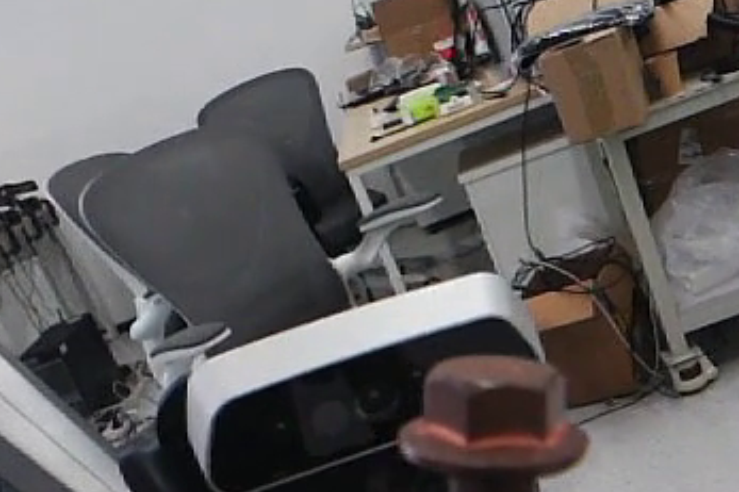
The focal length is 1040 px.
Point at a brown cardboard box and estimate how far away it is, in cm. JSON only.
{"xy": [414, 20], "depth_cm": 355.5}
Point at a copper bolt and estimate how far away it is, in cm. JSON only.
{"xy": [493, 427], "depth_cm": 10.1}
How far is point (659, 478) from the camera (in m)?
2.101
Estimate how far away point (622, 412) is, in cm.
240.1
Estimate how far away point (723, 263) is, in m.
2.338
